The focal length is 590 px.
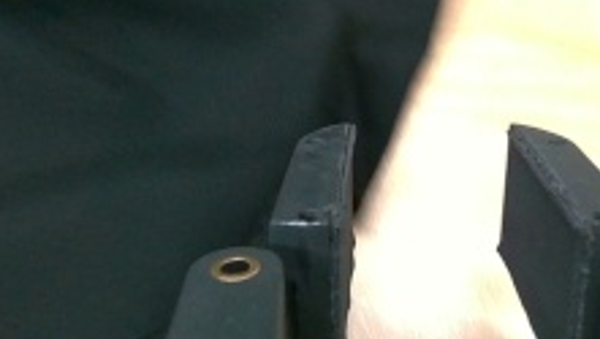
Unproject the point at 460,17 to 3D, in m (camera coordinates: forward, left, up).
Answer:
(0.174, -0.049, 0.047)

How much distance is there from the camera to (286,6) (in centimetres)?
18.0

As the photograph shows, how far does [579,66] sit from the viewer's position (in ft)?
0.523

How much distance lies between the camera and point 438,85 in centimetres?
16.5

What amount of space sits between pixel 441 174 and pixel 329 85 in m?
0.041

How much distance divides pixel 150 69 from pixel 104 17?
0.026m

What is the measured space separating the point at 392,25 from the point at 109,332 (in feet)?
0.368

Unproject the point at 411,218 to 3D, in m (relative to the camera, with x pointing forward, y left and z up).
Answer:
(0.150, -0.029, -0.012)

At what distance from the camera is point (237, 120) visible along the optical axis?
6.65 inches

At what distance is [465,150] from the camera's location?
0.155 m

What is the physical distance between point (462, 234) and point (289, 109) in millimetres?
59

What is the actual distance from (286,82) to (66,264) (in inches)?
2.86

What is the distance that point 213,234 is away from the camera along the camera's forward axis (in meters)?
0.153

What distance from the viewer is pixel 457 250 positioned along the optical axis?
0.144 metres

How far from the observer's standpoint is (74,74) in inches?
7.31

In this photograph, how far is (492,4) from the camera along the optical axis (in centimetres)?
17.4

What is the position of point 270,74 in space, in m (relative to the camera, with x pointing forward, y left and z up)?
(0.173, 0.008, 0.028)
